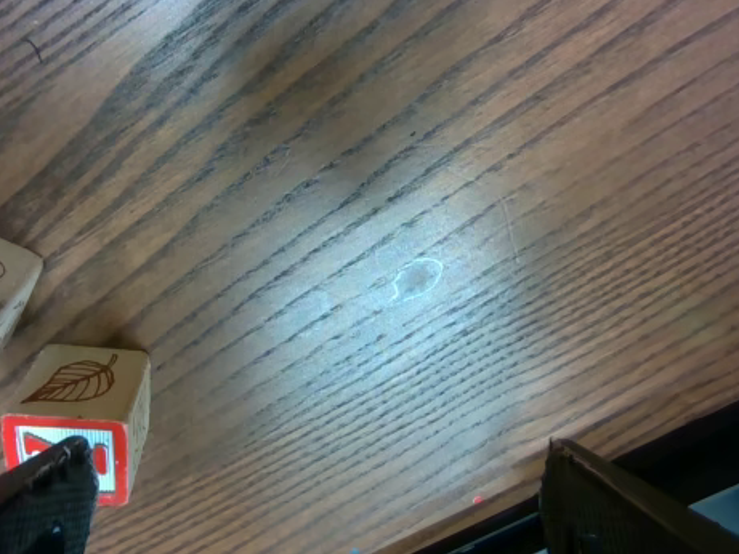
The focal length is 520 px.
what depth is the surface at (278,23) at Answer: The surface at (278,23) lies at roughly 11.7 cm from the camera.
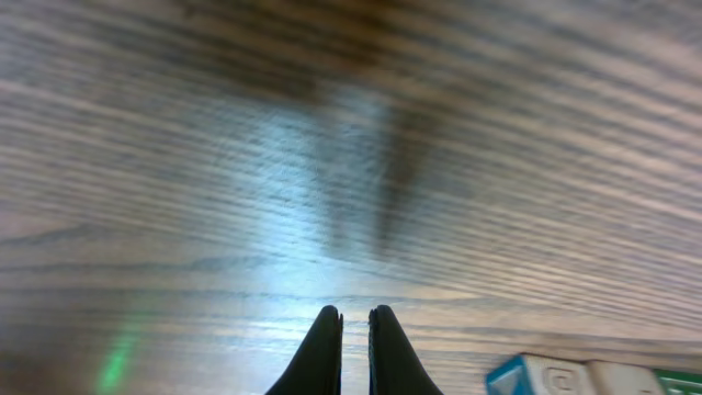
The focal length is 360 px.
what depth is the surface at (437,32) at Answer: The surface at (437,32) lies at roughly 6.0 cm from the camera.
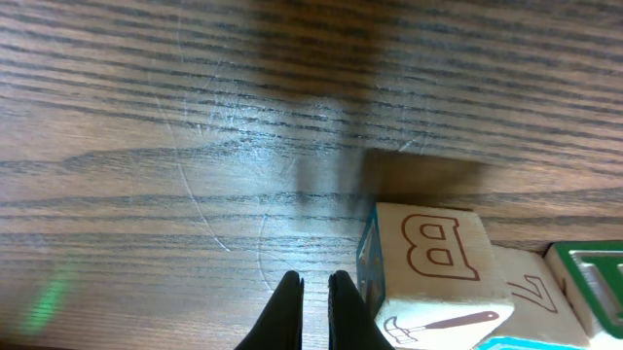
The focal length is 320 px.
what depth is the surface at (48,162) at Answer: The surface at (48,162) lies at roughly 8.9 cm from the camera.
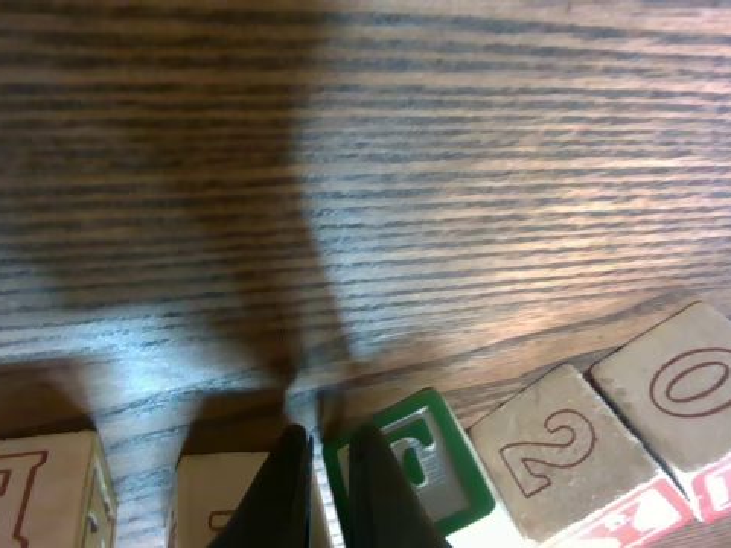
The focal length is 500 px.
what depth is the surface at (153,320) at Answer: The surface at (153,320) lies at roughly 8.0 cm from the camera.
